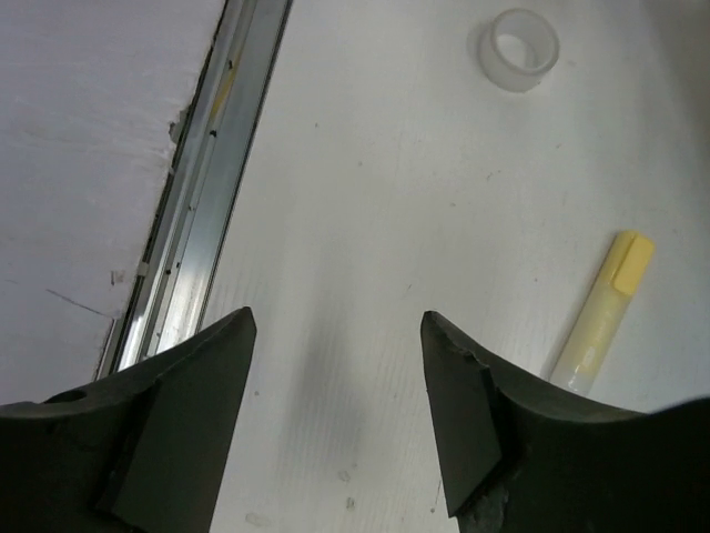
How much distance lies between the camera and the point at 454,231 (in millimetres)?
279

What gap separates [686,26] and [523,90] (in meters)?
0.150

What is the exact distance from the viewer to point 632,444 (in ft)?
0.142

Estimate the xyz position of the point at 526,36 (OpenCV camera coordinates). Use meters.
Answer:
(0.121, -0.167, 0.304)

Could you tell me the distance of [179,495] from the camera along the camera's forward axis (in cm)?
9.1

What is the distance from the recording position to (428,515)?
0.810ft

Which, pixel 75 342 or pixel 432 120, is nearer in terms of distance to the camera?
pixel 75 342

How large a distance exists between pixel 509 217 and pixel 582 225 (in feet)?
0.170

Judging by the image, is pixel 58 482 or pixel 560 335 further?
pixel 560 335

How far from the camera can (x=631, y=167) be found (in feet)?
0.989

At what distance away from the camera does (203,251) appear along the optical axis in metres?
0.263

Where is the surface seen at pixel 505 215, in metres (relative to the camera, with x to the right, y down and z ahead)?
(0.098, -0.037, 0.285)

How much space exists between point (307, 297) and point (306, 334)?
0.022 metres

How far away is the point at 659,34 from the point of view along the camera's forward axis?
32.3cm

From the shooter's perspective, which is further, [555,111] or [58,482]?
[555,111]

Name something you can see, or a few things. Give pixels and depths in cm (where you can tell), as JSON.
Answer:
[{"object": "marker", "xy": [605, 312], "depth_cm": 26.6}, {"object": "desk", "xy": [387, 167], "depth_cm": 28.2}, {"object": "clear tape ring", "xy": [525, 47]}]

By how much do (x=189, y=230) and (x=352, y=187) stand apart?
0.104 m

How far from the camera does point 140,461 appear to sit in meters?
0.074
